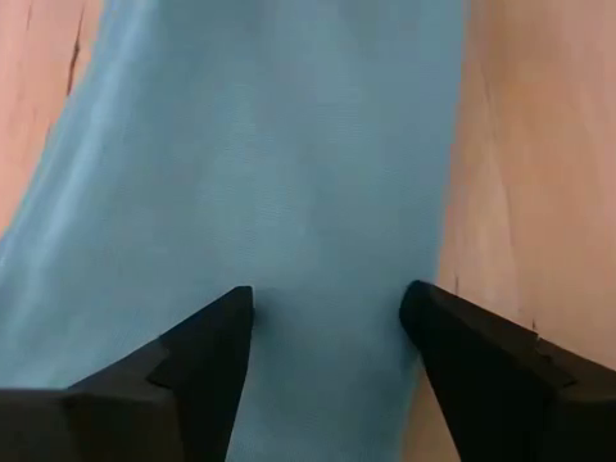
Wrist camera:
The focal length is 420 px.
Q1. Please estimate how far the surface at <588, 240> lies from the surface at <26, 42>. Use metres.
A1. approximately 0.19 m

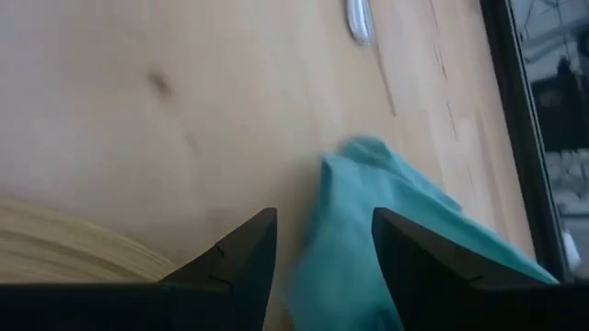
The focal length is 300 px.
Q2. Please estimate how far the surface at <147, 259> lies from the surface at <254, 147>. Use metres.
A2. approximately 0.06 m

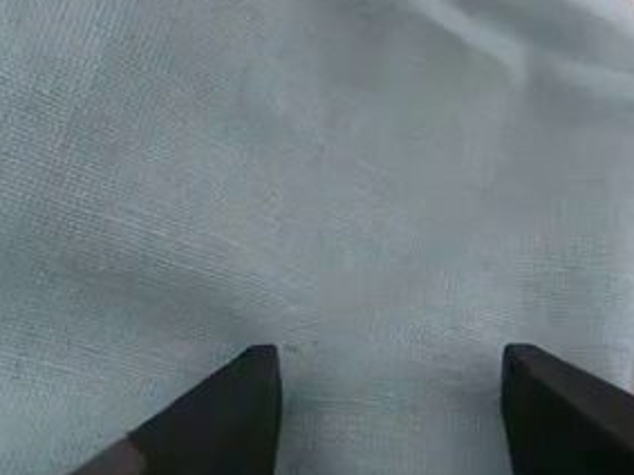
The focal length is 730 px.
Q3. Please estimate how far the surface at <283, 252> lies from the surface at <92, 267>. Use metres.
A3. approximately 0.03 m

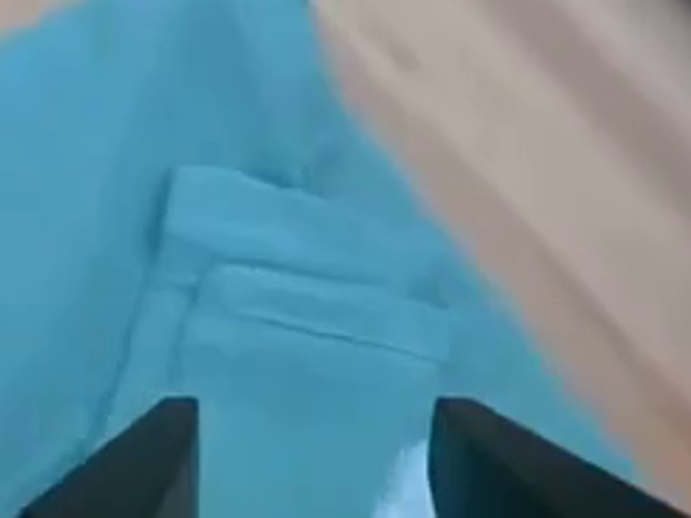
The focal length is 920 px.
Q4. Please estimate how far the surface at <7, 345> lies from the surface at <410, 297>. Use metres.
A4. approximately 0.12 m

